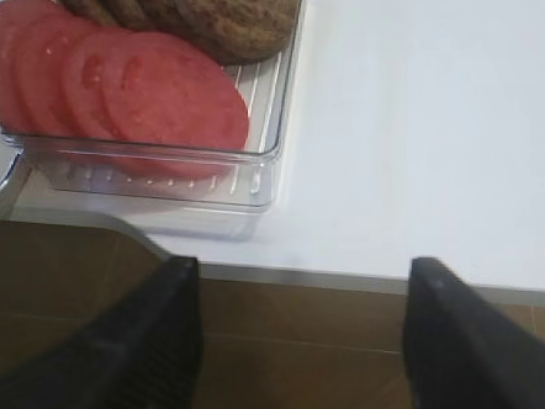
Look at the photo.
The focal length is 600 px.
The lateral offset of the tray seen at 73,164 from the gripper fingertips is 11.4 centimeters left.
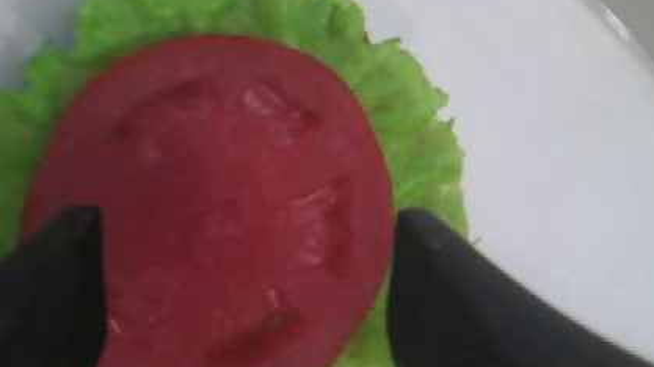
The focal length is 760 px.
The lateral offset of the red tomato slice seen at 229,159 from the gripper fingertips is 0.4 centimeters left.
